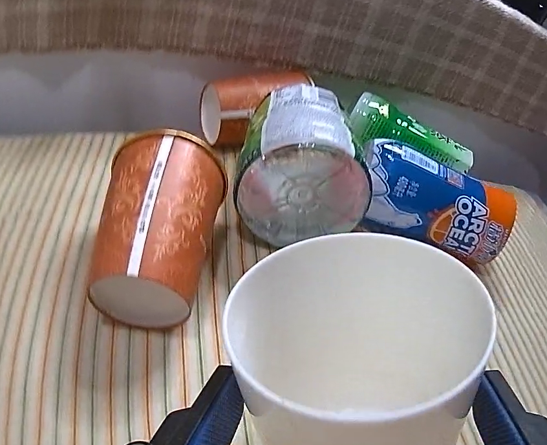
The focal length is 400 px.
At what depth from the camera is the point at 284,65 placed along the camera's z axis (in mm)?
342

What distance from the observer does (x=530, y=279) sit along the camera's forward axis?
0.985ft

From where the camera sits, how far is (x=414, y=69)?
35.8 centimetres

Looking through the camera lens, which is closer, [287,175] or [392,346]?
[392,346]

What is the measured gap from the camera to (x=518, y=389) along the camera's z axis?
0.683ft

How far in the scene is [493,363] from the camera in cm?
22.1

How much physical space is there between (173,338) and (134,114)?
0.239 meters

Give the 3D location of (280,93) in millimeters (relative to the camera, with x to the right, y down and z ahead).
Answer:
(3, -91, 273)

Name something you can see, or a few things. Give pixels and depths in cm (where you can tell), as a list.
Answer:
- blue Arctic Ocean can (444, 206): 26.0 cm
- orange paper cup (156, 226): 17.2 cm
- plain white paper cup (360, 374): 14.7 cm
- clear bottle (302, 167)
- green bottle (412, 129): 31.7 cm

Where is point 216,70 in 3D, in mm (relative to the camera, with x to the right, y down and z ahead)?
(-55, -136, 337)

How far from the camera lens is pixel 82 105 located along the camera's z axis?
1.091ft

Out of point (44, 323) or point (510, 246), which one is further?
point (510, 246)

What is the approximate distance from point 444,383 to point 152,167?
159 millimetres

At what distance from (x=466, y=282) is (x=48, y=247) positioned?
0.225m

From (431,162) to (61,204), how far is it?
260 millimetres

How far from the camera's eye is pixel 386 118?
0.316m

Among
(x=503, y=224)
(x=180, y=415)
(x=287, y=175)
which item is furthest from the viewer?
(x=503, y=224)

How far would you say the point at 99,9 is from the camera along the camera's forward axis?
27.4 centimetres
